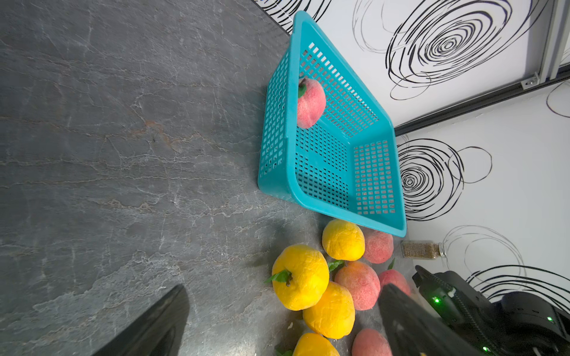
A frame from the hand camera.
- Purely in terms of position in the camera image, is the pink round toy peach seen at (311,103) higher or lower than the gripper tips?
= Higher
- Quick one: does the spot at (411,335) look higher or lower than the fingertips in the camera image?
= Lower
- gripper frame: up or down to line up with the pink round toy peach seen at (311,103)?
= Up
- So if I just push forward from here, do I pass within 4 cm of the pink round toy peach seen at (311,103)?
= No
